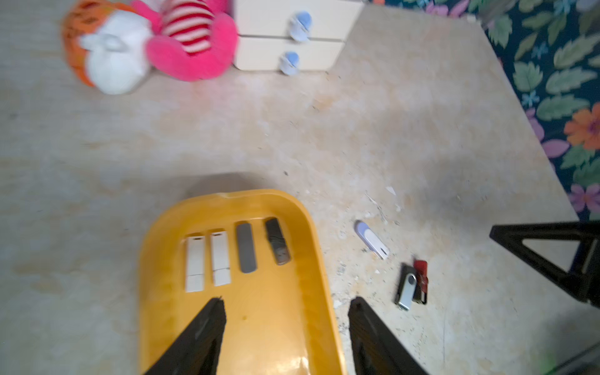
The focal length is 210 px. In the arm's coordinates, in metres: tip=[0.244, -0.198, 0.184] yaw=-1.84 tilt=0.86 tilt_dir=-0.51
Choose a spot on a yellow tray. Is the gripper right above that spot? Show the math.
Yellow tray: at (280, 337)
Going straight down, the gripper lands at: (253, 285)
Error right in the picture ≈ 0.034 m
Error up in the picture ≈ -0.053 m
Picture right, in the arm's axes = (cos(yaw), sin(yaw)) = (cos(-1.84), sin(-1.84)) = (-0.266, -0.964)
Picture up, in the arm's axes = (-sin(yaw), cos(yaw)) = (0.964, -0.266)
Move = error right * picture right + error up * picture up = 0.034 * (-0.266, -0.964) + (-0.053) * (0.964, -0.266) = (-0.060, -0.019) m
New position = tip + move = (0.244, -0.198) + (-0.060, -0.019) = (0.184, -0.217) m
Distance to move = sqrt((-0.060)^2 + (-0.019)^2) = 0.063 m
Lined up (within 0.02 m)? 0.063 >= 0.02, so no
